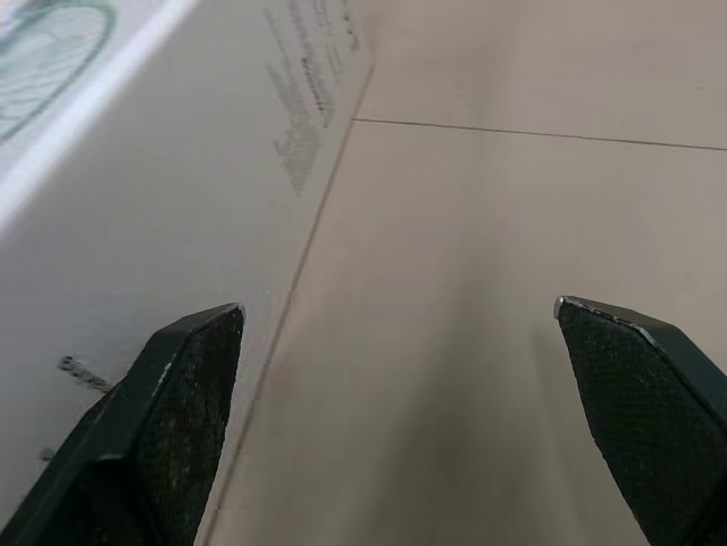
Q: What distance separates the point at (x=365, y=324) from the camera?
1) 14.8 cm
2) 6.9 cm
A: 1
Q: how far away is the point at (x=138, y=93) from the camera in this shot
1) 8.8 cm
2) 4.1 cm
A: 1
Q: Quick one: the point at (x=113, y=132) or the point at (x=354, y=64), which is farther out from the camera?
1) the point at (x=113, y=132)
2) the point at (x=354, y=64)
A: 2
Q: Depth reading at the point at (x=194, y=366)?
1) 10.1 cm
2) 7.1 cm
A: 2
